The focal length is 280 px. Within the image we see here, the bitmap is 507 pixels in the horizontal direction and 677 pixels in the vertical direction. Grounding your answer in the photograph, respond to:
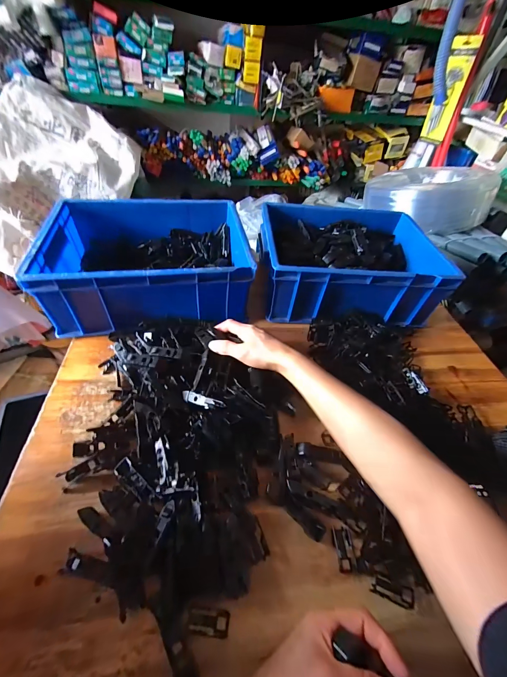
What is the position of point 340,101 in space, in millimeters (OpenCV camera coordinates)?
(480, -1309, 1568)

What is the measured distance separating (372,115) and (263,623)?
85.96 inches

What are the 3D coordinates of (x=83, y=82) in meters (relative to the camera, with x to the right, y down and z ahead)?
(-0.794, -1.198, 1.327)

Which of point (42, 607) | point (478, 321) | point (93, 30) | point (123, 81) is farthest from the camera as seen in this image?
point (123, 81)

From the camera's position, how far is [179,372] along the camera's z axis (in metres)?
0.413

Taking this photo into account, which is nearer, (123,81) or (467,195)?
(467,195)

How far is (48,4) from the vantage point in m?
1.092

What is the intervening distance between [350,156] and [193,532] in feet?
7.153

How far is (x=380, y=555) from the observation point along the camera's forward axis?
1.028 ft

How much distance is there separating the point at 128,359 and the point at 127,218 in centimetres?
33.9

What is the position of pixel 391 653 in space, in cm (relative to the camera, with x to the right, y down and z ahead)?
(10.8, 24.5, 22.1)

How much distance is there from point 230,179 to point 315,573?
185.0cm

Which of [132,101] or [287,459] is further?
[132,101]

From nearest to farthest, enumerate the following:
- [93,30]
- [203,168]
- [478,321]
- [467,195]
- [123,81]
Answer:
1. [467,195]
2. [478,321]
3. [93,30]
4. [123,81]
5. [203,168]

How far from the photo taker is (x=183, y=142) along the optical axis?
61.77 inches

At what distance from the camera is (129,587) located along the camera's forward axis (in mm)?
268

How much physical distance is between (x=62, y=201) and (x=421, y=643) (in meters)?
0.791

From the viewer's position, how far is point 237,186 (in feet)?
5.995

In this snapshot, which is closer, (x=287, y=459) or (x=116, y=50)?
(x=287, y=459)

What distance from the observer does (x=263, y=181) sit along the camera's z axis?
1.803m

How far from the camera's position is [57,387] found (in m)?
0.415

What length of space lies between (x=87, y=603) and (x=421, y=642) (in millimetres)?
307

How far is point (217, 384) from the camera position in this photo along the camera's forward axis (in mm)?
395
